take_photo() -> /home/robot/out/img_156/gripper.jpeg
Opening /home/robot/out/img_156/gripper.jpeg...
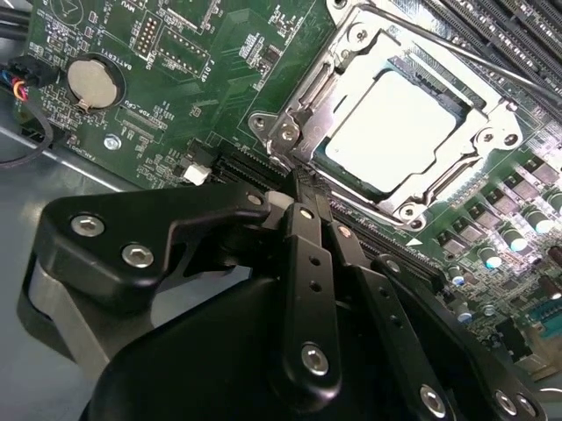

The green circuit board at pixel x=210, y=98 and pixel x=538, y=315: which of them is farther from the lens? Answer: Pixel x=538, y=315.
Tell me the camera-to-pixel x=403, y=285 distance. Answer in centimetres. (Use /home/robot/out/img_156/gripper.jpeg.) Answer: 10.8 centimeters.
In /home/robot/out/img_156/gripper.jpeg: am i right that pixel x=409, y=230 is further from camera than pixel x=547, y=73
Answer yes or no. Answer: Yes.
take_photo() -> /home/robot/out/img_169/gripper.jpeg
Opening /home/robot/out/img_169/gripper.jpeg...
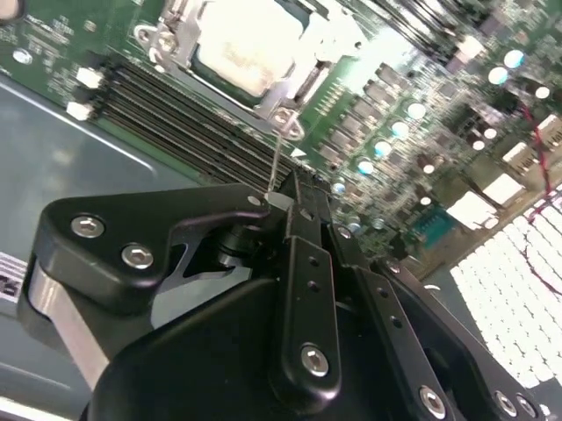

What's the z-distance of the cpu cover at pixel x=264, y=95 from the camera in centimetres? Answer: 18.4 centimeters.
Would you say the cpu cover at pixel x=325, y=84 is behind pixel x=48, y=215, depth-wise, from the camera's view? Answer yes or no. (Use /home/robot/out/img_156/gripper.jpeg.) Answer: Yes.
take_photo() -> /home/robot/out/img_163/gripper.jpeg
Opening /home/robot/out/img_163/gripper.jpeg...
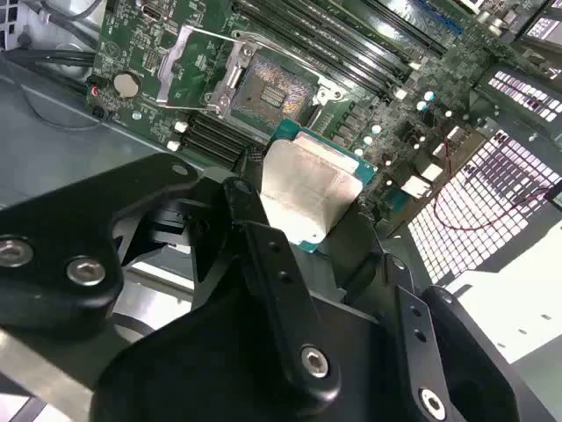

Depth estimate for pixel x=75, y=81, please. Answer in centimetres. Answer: 30.9 centimeters.
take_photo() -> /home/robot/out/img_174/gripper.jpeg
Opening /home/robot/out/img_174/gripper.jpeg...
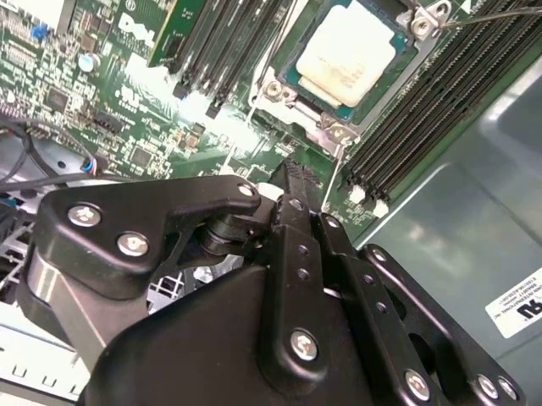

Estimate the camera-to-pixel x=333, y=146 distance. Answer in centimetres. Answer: 20.0 centimeters.
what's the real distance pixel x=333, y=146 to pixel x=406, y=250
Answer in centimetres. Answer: 7.8 centimeters.
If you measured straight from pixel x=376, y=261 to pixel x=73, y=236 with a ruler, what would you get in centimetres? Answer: 9.0 centimeters.
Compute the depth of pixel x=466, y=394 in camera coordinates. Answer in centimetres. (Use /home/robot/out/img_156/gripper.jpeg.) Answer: 8.1 centimeters.
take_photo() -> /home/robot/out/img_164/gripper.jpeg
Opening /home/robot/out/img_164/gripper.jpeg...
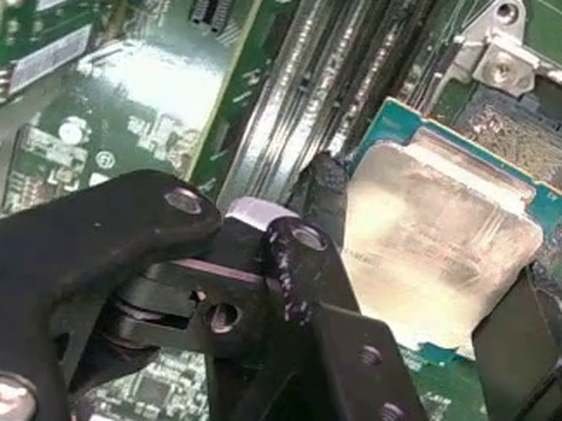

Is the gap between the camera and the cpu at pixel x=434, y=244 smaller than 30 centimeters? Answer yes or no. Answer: Yes.
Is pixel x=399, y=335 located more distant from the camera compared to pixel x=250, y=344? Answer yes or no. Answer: Yes.
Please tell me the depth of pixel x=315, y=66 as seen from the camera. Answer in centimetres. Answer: 18.7 centimeters.
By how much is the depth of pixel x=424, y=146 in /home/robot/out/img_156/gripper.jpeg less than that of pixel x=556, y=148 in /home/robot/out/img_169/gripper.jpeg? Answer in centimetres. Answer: 3.4 centimeters.
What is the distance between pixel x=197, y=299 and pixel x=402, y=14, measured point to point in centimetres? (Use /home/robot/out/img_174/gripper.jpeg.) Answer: 17.9 centimeters.
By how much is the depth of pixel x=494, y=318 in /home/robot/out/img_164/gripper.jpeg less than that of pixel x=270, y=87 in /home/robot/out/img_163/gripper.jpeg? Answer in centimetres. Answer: 14.4 centimeters.
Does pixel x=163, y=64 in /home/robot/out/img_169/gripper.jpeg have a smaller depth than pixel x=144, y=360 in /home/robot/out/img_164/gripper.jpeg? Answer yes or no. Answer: No.
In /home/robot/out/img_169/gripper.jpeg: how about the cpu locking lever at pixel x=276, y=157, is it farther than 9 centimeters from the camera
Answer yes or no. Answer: Yes.
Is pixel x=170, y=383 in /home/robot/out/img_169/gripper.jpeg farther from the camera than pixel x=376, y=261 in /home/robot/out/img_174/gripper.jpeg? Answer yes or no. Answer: No.
